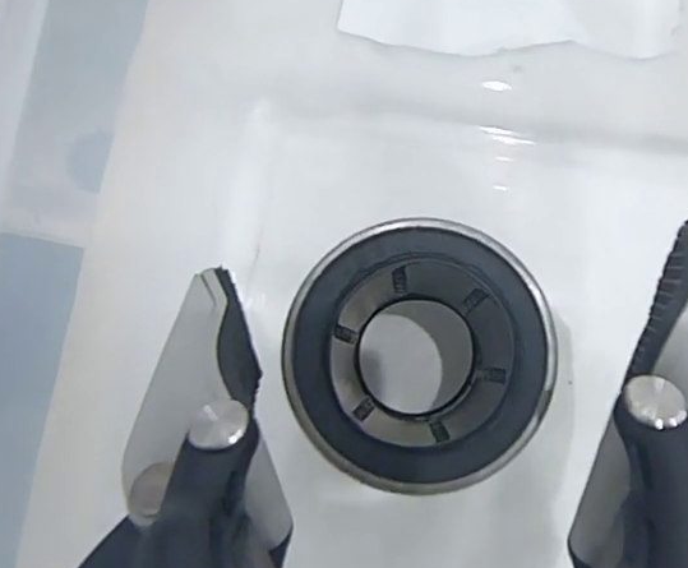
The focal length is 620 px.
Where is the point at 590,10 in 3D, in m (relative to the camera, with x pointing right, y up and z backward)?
(0.053, 0.061, -0.126)

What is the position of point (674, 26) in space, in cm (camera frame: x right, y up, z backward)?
(7.3, 5.9, -12.4)

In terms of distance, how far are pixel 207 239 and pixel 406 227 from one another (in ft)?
0.31

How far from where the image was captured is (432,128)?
0.626 ft

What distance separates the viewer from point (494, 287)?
0.11m

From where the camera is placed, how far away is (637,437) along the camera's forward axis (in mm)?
77

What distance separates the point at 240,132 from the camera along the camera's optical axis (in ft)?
0.65

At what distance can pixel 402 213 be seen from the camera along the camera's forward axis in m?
0.19

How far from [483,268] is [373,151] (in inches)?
3.54

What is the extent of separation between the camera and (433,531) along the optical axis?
0.580ft

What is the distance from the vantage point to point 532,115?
0.593ft

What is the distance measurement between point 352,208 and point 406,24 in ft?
0.20

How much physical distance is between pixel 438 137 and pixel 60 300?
0.385ft

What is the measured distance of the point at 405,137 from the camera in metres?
0.19

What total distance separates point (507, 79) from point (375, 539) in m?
0.14

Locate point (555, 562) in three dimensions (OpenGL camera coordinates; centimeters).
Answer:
(6.0, -8.2, -17.1)

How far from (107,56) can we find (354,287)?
2.49 inches

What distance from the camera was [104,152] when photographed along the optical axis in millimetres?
126
